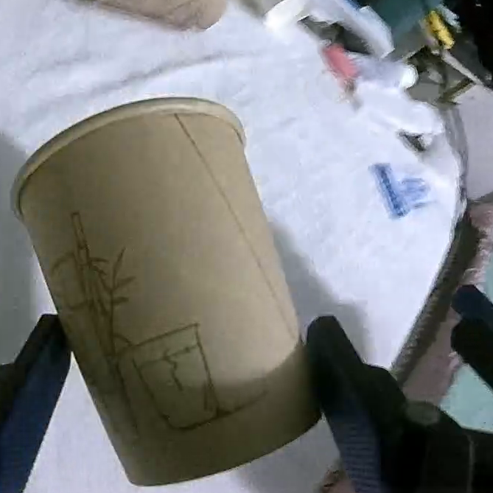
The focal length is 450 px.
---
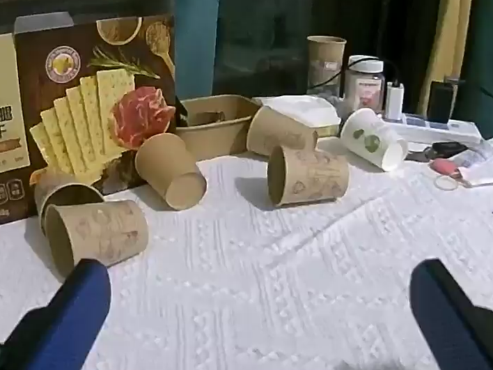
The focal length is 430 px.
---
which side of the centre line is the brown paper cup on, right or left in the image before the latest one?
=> left
